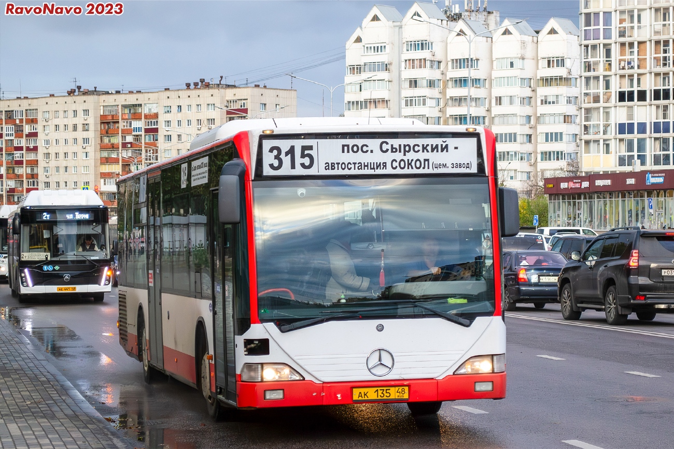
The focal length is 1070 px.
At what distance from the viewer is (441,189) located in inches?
342

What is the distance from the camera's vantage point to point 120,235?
1523 cm

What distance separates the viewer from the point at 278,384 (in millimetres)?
8258

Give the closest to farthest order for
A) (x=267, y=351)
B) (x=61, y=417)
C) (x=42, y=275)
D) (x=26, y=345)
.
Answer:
(x=267, y=351), (x=61, y=417), (x=26, y=345), (x=42, y=275)

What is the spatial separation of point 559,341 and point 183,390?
7477 mm

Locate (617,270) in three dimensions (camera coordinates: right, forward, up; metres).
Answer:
(5.42, 20.75, -0.88)

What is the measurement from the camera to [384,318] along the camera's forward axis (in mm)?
8406

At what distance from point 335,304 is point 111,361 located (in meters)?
8.30

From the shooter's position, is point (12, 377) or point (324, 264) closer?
point (324, 264)

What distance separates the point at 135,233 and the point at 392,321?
6.16 metres

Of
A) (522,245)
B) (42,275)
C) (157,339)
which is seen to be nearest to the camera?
(157,339)

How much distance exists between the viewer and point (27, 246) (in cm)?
3086

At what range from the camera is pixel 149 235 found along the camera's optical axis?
12.7m

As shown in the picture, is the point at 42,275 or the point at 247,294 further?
the point at 42,275

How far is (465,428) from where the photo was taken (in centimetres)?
926

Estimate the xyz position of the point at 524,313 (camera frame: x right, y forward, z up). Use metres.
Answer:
(4.57, 26.08, -2.17)

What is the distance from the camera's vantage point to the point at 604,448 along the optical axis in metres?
8.16

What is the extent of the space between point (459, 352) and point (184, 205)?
11.3ft

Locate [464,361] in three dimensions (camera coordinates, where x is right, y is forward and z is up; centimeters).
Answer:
(101, 852, -109)

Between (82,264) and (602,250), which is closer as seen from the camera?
(602,250)

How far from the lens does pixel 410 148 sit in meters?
8.75

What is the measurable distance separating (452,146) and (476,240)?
80cm

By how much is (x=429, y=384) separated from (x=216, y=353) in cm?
191
